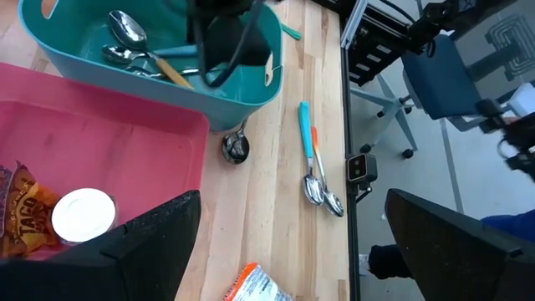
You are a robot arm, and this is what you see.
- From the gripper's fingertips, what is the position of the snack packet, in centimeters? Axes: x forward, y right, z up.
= (10.4, -20.8, -2.6)
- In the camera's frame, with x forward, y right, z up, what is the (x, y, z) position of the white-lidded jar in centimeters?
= (22.0, -15.2, -4.8)
